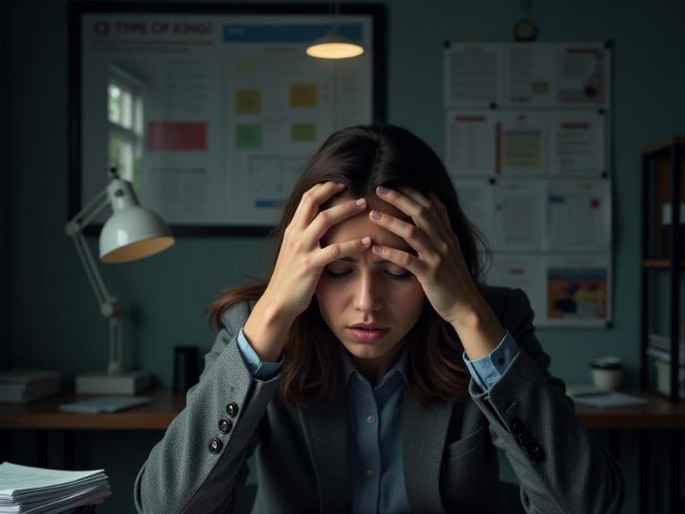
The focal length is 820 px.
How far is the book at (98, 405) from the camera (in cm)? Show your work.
Edges: (59, 407), (148, 402)
Actual size ≈ 28.4 cm
Size in pixels = √((148 - 59)² + (407 - 402)²) = 89 px
Distance = focal length × actual size / size in pixels = 820 × 28.4 / 89 = 261.7 cm
